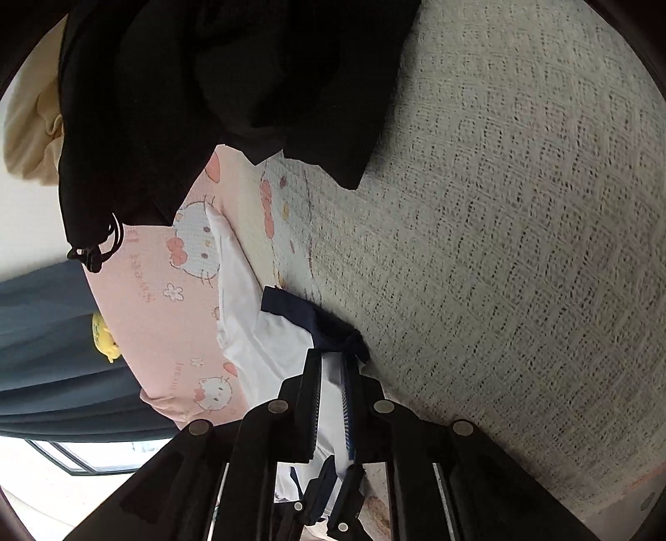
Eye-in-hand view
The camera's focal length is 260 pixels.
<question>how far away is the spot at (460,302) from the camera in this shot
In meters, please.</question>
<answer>Looks like 0.068 m.</answer>
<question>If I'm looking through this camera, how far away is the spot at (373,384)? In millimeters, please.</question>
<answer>About 103 mm from the camera.</answer>
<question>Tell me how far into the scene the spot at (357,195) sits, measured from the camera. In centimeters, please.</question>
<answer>The depth is 9.9 cm.</answer>
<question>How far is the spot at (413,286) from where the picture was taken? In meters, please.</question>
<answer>The spot at (413,286) sits about 0.084 m away.</answer>
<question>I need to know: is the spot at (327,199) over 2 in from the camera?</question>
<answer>yep</answer>
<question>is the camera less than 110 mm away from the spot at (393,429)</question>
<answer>yep</answer>
